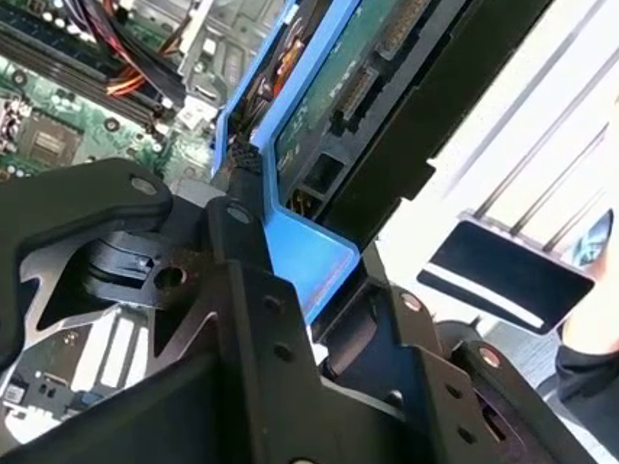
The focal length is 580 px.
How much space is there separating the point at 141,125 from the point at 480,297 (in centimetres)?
35.0

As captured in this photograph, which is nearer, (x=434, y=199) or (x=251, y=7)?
(x=251, y=7)

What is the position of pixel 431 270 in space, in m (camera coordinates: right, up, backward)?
(0.111, -0.035, -0.543)

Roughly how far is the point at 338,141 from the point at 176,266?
0.045 meters

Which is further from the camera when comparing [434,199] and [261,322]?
[434,199]

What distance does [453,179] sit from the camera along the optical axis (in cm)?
50.6

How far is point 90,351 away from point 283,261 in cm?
39.1

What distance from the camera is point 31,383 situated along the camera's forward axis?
409 mm

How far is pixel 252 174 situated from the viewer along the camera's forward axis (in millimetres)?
150

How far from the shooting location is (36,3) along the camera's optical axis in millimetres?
382

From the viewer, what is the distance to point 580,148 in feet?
1.647

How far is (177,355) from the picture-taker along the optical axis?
0.098 meters

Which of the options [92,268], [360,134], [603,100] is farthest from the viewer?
[603,100]

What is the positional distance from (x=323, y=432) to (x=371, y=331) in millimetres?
54

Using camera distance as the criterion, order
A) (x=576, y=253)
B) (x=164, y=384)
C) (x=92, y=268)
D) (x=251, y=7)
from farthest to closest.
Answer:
(x=576, y=253), (x=251, y=7), (x=92, y=268), (x=164, y=384)

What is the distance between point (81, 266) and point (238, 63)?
12.31 inches

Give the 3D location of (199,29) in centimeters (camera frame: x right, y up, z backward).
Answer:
(-5.6, 10.2, -28.8)

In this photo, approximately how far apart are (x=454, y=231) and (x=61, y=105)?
346 mm

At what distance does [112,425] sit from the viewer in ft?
0.207

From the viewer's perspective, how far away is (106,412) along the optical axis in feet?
0.211

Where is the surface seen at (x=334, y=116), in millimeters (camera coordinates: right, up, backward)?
(5, 25, -128)

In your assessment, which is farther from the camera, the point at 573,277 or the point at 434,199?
the point at 573,277

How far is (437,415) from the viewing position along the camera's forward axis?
0.282 ft
